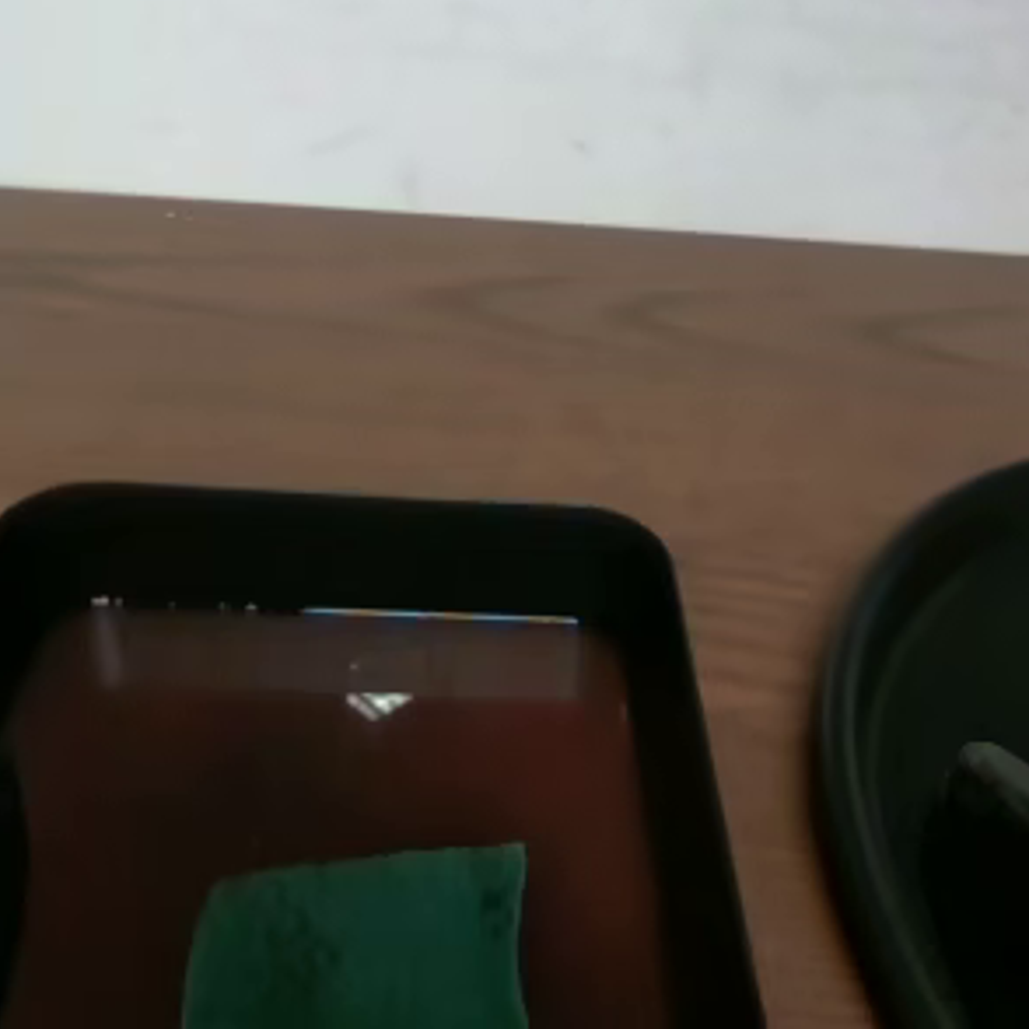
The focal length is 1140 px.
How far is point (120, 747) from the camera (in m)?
0.294
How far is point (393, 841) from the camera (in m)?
0.274
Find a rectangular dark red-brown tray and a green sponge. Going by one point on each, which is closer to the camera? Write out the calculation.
Rectangular dark red-brown tray: pixel (337, 558), depth ≈ 33.0 cm
Green sponge: pixel (362, 943), depth ≈ 22.3 cm
Depths: 22.3 < 33.0
Closer to the camera: green sponge
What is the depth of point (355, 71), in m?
0.562
